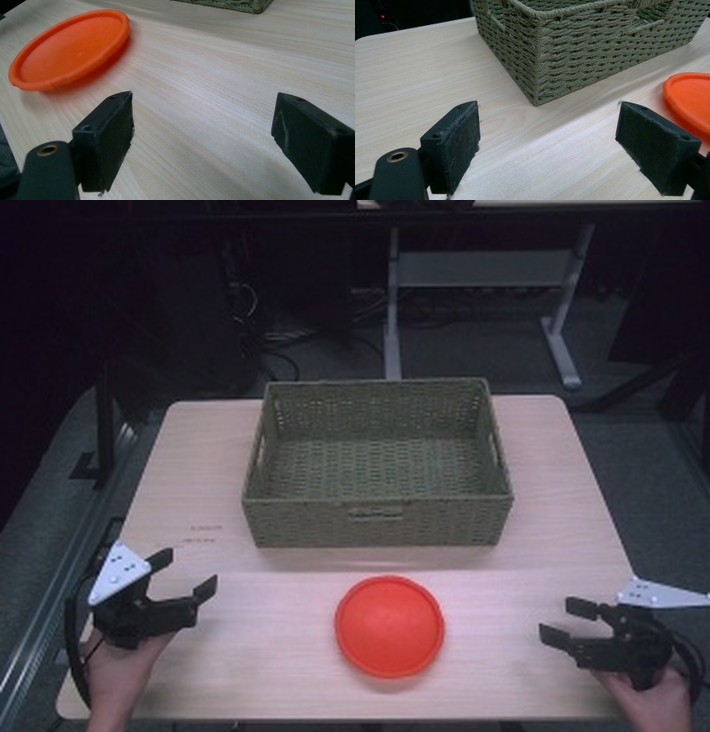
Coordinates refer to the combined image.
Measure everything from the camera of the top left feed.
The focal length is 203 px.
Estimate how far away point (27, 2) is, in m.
0.530
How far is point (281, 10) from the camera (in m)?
0.194
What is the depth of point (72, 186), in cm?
4.8
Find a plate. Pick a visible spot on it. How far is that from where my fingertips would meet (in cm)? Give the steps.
Where the fingertips would meet: pixel (198, 100), depth ≈ 11.2 cm
Plate: pixel (72, 48), depth ≈ 26.7 cm
Forward = object depth − fingertip depth = 26.7 − 11.2 = 15.5 cm
Right of the fingertips ≈ -15.6 cm
Down from the fingertips ≈ -5.9 cm
Distance = √(forward² + right² + down²) = √(15.5² + (-15.6)² + (-5.9)²) = 22.8 cm
